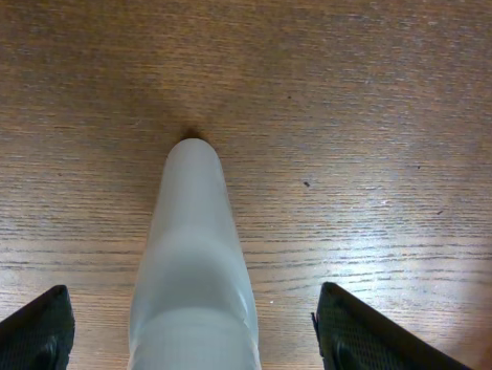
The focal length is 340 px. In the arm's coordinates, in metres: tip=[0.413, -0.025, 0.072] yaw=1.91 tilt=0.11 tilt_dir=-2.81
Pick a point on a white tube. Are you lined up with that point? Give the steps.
White tube: at (193, 321)
Spot straight below the gripper: (196, 194)
Gap right in the image ≈ 0.000 m
Gap up in the image ≈ 0.012 m, ignoring height (the point only appears below the landing spot because of the viewpoint)
Image right, in the arm's axes = (cos(yaw), sin(yaw)) = (cos(1.91), sin(1.91)) = (-0.333, 0.943)
Image up, in the arm's axes = (-sin(yaw), cos(yaw)) = (-0.943, -0.333)
Move = gap right × image right + gap up × image up = 0.000 × (-0.333, 0.943) + 0.012 × (-0.943, -0.333) = (-0.011, -0.004) m
Goal = tip + move = (0.413, -0.025) + (-0.011, -0.004) = (0.402, -0.029) m
Distance to move = √((-0.011)² + (-0.004)²) = 0.012 m
Lined up (within 0.02 m)? 0.012 < 0.02, so yes
